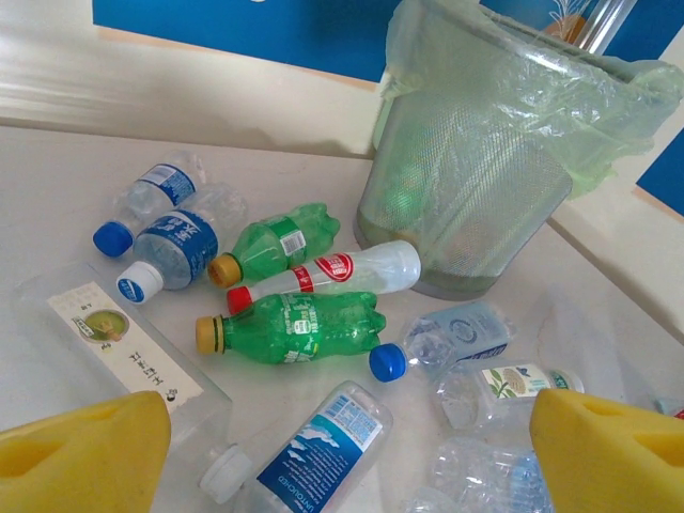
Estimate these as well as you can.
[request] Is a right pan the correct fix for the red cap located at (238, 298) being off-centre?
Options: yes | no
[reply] no
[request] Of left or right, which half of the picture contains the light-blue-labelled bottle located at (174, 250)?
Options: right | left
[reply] left
